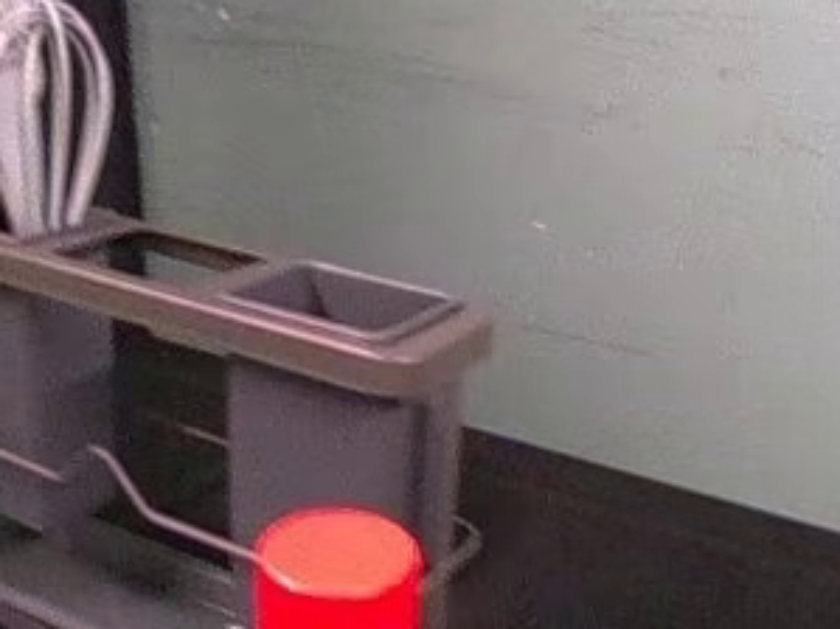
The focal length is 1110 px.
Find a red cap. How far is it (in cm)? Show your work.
Position in the image: (335, 582)
Edge pixels: (257, 603), (420, 603)
Apparent span = 420 − 257 = 163 px
Physical span ≈ 2.8 cm
Depth = focal length × physical span / apparent span = 1110 × 2.8 / 163 = 19.1 cm
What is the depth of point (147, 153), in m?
1.087
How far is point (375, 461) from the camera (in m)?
0.333
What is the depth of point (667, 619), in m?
0.479
